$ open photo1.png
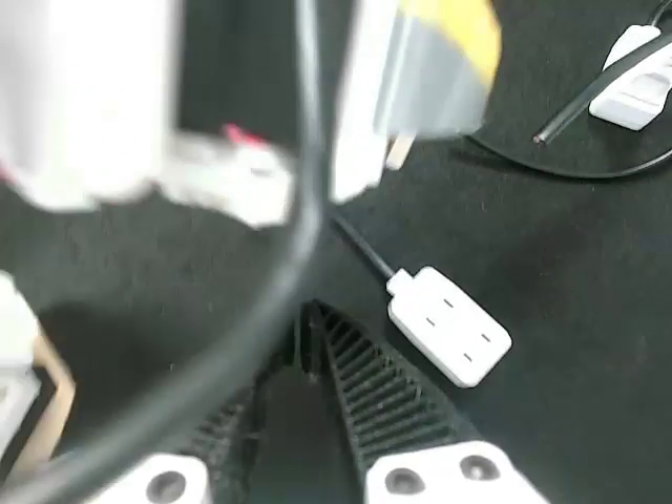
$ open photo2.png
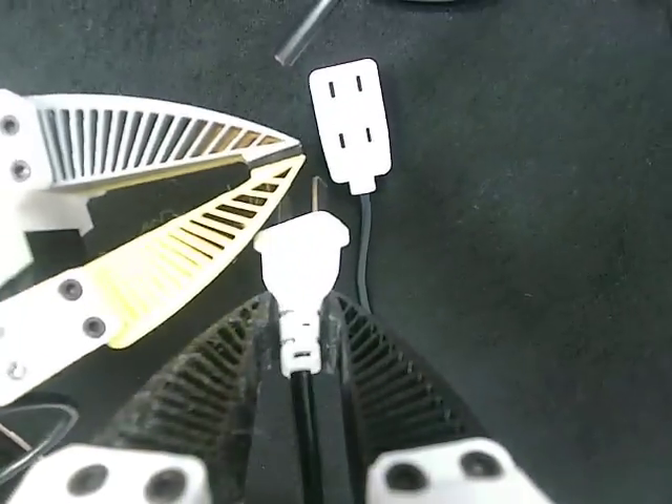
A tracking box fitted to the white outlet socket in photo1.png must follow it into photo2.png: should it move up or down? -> up
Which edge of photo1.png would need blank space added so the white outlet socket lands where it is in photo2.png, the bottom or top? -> bottom
